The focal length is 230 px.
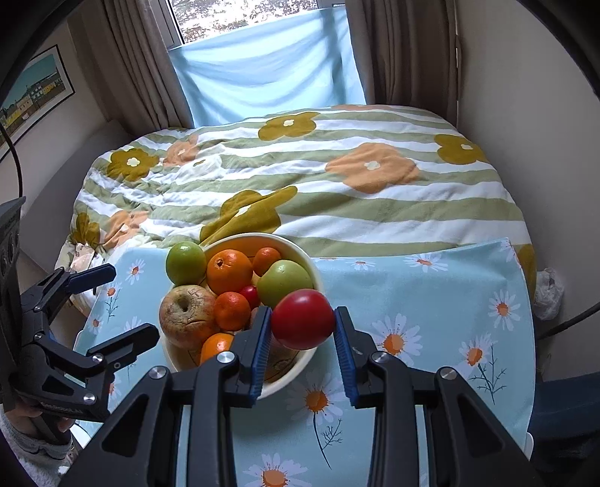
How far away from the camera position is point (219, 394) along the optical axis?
0.179ft

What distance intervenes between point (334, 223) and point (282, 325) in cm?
47.2

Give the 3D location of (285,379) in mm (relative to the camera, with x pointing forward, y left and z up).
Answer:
(182, 14, -109)

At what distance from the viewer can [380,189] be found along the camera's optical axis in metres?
0.588

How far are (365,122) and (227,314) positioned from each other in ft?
3.013

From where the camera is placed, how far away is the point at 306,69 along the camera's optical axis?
1.015m

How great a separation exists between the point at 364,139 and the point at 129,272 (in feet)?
2.702

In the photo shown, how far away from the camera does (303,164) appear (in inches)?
28.41

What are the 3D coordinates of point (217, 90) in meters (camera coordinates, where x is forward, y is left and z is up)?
(1.121, 0.535, 1.065)

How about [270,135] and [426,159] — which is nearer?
[426,159]

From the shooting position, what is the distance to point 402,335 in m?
0.215

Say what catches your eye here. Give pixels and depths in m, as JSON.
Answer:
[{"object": "glossy red tomato", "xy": [303, 318], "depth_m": 0.102}, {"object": "blue sheet", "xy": [270, 64], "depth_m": 0.994}]

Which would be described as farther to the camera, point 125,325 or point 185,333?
point 125,325

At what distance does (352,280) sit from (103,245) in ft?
3.389

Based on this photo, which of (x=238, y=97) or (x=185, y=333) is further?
(x=238, y=97)

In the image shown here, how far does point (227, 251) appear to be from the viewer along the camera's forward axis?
26.2 centimetres

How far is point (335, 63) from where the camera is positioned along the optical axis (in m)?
0.972

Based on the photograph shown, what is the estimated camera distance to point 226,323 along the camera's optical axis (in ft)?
0.675
